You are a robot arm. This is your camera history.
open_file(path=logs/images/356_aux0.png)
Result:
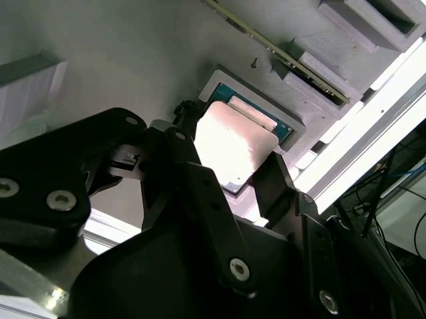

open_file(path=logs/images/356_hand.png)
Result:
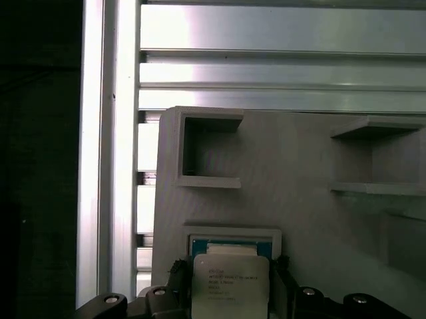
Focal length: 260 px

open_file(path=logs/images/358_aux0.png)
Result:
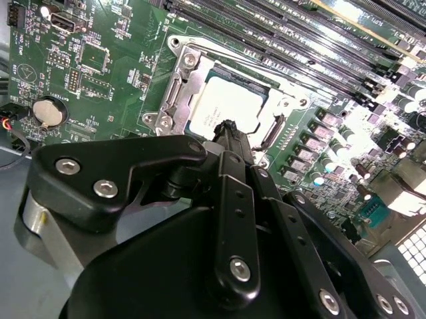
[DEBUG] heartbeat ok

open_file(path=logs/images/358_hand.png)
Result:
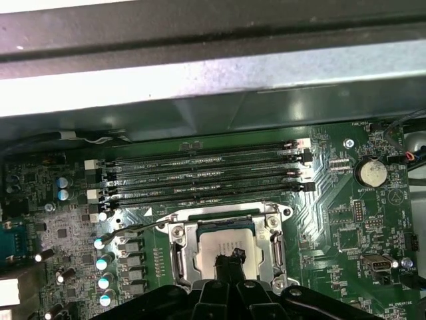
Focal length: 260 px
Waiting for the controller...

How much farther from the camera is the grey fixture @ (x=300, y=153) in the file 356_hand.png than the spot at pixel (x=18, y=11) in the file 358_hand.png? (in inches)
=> 4.7 in
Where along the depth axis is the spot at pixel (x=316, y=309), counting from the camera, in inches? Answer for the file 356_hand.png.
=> about 4.0 in
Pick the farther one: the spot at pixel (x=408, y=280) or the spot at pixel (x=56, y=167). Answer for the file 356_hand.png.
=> the spot at pixel (x=56, y=167)
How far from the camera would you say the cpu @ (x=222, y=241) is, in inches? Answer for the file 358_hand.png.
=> about 7.5 in
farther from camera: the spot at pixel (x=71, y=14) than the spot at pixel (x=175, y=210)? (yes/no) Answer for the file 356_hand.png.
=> yes
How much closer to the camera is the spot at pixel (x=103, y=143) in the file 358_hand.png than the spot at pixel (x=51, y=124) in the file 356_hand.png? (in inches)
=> 31.4 in
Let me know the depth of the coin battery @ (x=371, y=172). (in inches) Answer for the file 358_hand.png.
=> about 7.6 in
